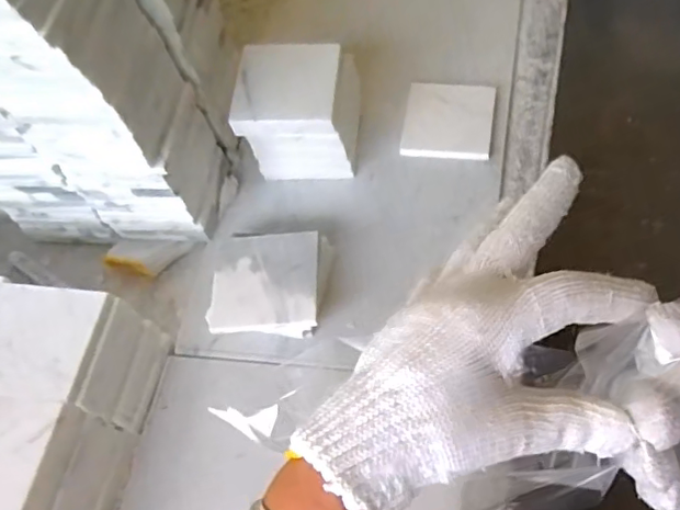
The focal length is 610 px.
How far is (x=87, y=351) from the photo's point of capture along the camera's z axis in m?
0.56

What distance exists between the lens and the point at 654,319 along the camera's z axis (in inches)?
9.25

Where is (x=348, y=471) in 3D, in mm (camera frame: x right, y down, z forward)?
(3, 82, 226)

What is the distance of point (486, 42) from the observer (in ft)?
2.45

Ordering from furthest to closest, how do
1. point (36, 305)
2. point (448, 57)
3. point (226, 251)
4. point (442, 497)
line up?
1. point (448, 57)
2. point (226, 251)
3. point (36, 305)
4. point (442, 497)

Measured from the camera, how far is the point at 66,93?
0.53 metres

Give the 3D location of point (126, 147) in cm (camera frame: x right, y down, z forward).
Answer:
(-16.9, -8.3, 57.3)

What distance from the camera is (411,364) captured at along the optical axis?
0.24 m

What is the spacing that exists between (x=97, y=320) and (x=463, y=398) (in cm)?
41.6

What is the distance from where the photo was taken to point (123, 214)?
26.32 inches

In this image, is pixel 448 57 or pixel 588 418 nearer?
pixel 588 418

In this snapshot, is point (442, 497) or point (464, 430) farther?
point (442, 497)

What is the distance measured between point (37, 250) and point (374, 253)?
1.178 ft

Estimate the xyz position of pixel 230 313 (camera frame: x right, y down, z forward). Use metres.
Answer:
(-0.096, 0.058, 0.598)

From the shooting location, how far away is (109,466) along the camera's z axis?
1.869 feet

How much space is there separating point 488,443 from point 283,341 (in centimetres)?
40.2

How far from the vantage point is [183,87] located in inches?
24.88

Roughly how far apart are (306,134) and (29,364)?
316 mm

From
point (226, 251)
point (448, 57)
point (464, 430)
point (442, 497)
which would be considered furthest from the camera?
point (448, 57)

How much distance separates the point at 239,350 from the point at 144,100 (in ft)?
0.76

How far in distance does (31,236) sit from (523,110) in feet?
1.80

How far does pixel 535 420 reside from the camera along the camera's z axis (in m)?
0.23
